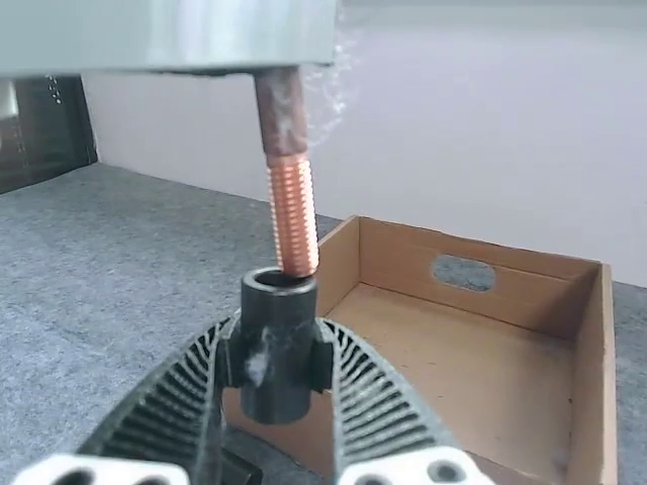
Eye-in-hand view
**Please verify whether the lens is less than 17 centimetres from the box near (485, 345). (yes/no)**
no

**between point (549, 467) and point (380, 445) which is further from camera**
point (549, 467)

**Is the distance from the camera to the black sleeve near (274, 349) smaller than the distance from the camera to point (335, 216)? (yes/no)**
yes

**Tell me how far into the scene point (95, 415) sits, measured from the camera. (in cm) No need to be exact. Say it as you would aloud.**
twenty-eight centimetres

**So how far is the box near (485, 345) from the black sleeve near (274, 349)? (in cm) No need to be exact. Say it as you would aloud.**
twenty-six centimetres

